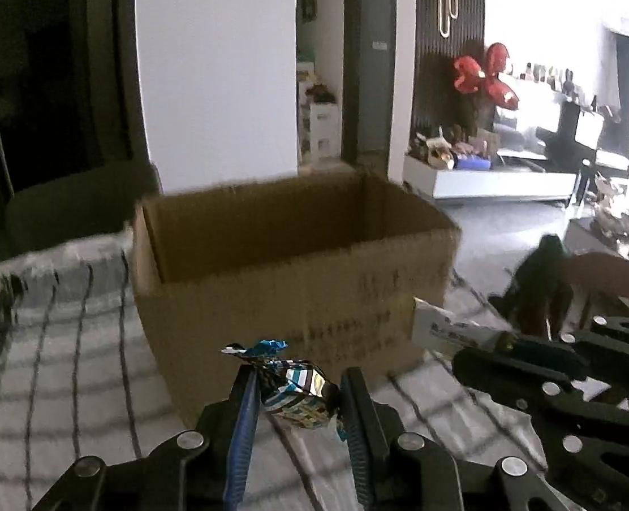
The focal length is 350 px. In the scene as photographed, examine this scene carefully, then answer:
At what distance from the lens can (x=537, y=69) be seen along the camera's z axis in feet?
7.646

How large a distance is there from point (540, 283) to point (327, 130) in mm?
3302

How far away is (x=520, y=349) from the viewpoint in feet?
0.439

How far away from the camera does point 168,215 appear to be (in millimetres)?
294

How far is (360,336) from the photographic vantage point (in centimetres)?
25.5

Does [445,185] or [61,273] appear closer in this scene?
[61,273]

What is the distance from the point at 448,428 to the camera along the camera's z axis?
0.256m

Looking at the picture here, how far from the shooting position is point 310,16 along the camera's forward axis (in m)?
3.470

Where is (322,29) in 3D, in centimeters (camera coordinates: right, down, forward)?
(11.7, -254.4, 330.8)

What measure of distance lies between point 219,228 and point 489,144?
2588mm

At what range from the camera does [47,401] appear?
9.86 inches

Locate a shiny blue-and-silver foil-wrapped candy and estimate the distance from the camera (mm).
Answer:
[296, 393], 108 mm

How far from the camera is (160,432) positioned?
0.804 feet

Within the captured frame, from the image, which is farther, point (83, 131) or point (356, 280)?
point (83, 131)

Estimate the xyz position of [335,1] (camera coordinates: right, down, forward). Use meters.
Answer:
(0.243, -2.666, 2.917)

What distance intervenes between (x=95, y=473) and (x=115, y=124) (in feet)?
4.829

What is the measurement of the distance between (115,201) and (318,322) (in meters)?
0.550

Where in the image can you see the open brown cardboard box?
[297,266]

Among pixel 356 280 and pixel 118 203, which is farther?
pixel 118 203
